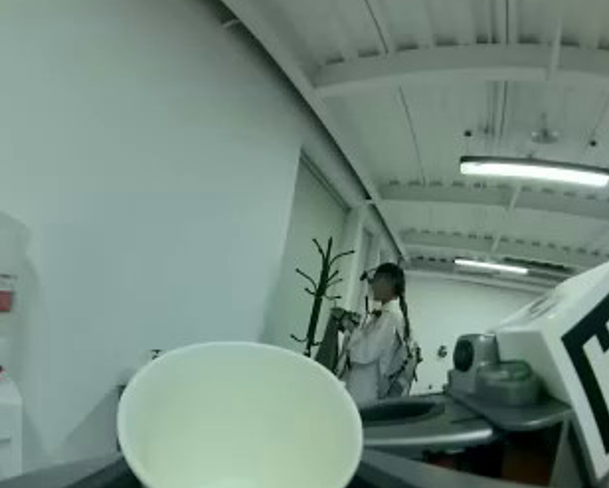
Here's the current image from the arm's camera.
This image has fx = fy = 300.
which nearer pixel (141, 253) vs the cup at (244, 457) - The cup at (244, 457)
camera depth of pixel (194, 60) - 139.1 centimeters
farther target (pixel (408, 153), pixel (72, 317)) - Pixel (408, 153)
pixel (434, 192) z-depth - 362.4 centimeters
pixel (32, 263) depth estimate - 72.4 centimeters
